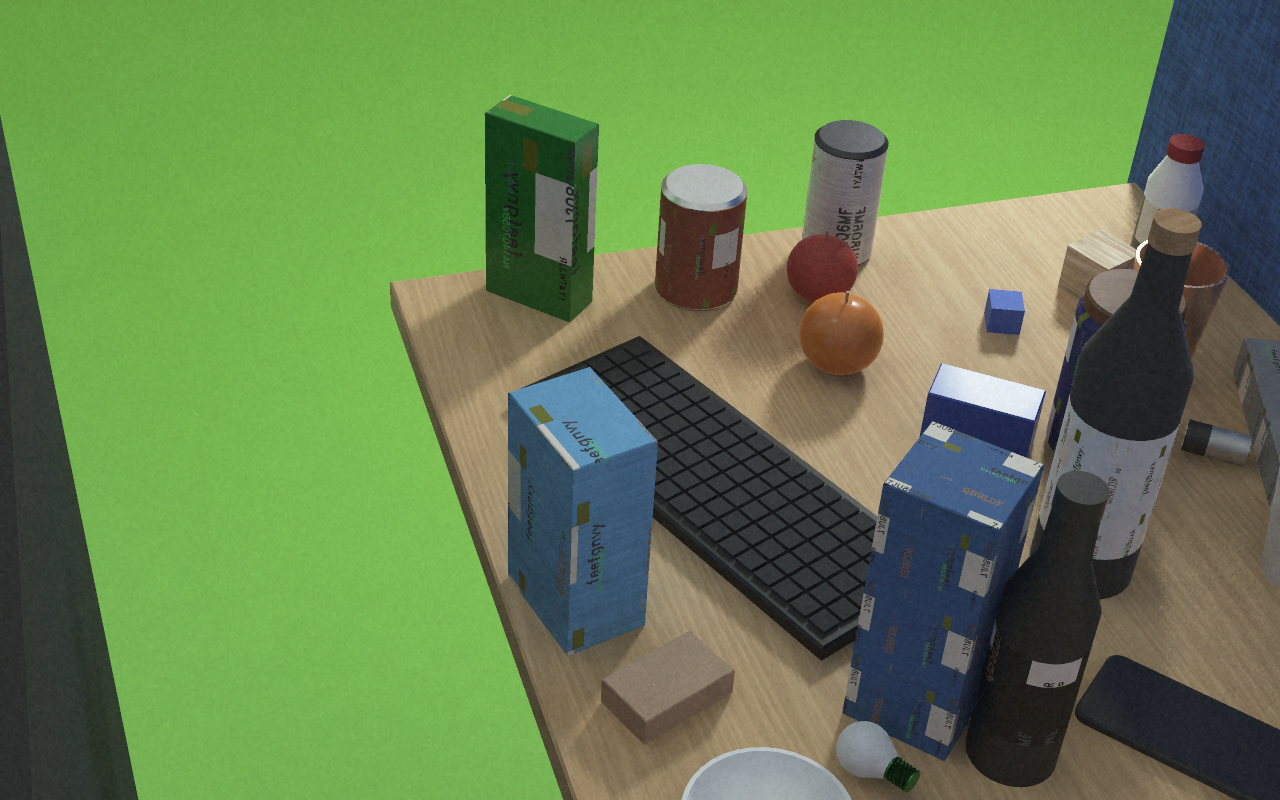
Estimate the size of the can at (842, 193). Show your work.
Physical size ~ 10.4 cm
Edge pixels: (836, 236), (854, 121)
Apparent size = sqrt((854 - 836)**2 + (236 - 121)**2) = 116 px
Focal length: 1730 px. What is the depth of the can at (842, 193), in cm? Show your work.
Distance = focal length * physical size / apparent size = 1730 * 10.4 / 116 = 155.1 cm
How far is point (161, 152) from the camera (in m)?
3.302
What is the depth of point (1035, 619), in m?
1.037
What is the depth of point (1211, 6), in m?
1.575
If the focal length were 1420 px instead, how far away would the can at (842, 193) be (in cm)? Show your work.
Distance = focal length * physical size / apparent size = 1420 * 10.4 / 116 = 127.3 cm
